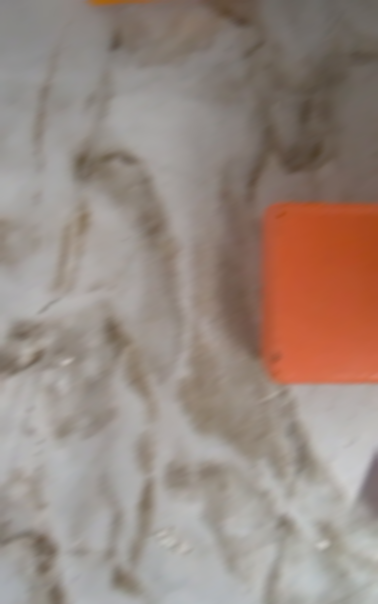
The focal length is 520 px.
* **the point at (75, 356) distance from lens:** 10.0 centimeters
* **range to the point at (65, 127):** 9.5 centimeters
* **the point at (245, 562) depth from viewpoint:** 10.4 centimeters
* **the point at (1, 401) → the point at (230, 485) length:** 4.4 centimeters
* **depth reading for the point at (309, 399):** 10.0 centimeters
